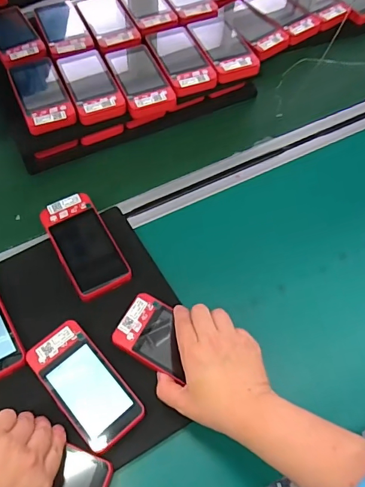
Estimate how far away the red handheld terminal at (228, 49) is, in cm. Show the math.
Edge pixels: (209, 18), (244, 79)
True span ≈ 9.7 cm
Apparent span = √((244 − 209)² + (79 − 18)²) = 70 px
Focal length ≈ 430 px
Depth = focal length × true span / apparent span = 430 × 9.7 / 70 = 59.6 cm
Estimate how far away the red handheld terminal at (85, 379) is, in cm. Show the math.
Edge pixels: (47, 336), (123, 436)
True span ≈ 12.3 cm
Apparent span = √((123 − 47)² + (436 − 336)²) = 126 px
Depth = focal length × true span / apparent span = 430 × 12.3 / 126 = 42.0 cm
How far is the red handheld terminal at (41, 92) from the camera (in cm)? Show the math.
Edge pixels: (28, 62), (55, 130)
True span ≈ 9.4 cm
Apparent span = √((55 − 28)² + (130 − 62)²) = 73 px
Depth = focal length × true span / apparent span = 430 × 9.4 / 73 = 55.4 cm
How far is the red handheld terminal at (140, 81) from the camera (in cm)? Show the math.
Edge pixels: (128, 48), (156, 113)
True span ≈ 9.5 cm
Apparent span = √((156 − 128)² + (113 − 48)²) = 71 px
Depth = focal length × true span / apparent span = 430 × 9.5 / 71 = 57.5 cm
